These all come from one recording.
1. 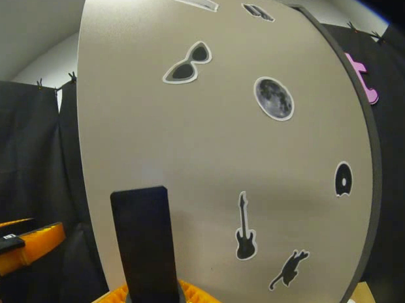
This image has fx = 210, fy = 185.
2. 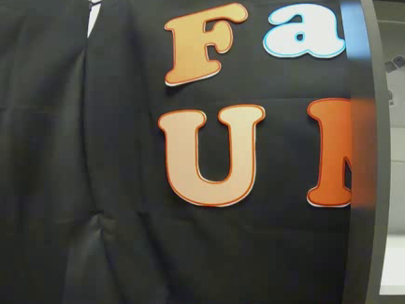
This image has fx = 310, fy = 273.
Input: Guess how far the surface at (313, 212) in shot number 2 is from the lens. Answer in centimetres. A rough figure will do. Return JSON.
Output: {"result_cm": 70}
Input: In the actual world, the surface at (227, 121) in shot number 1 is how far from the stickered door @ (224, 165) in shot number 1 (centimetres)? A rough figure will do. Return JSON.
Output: {"result_cm": 3}
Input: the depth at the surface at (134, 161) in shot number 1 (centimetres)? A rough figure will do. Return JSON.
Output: {"result_cm": 15}
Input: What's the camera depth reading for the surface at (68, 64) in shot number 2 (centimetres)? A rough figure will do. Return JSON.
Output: {"result_cm": 97}
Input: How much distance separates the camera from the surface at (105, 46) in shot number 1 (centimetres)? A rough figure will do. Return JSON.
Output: {"result_cm": 15}
